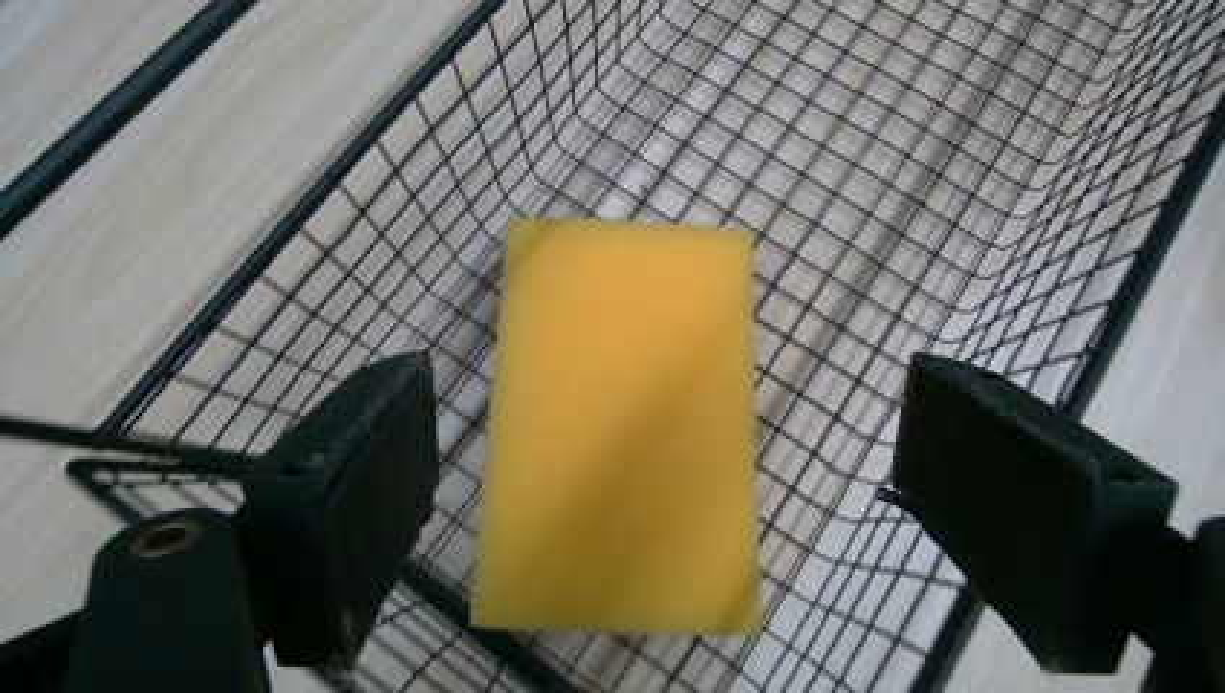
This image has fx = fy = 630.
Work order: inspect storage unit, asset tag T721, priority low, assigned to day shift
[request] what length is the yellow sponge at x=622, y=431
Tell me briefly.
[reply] Judging from the image, the yellow sponge at x=622, y=431 is about 4.1 inches long.
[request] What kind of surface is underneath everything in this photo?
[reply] It is a pale surface with a light wood-grain look.
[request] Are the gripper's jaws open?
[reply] Yes, they are open.
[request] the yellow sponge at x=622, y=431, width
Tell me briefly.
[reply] The yellow sponge at x=622, y=431 has a width of 2.7 inches.
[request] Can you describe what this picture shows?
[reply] A yellow sponge-like block lies in a dark wire mesh basket, with the two black jaws of a gripper on either side of it.
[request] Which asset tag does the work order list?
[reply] T721
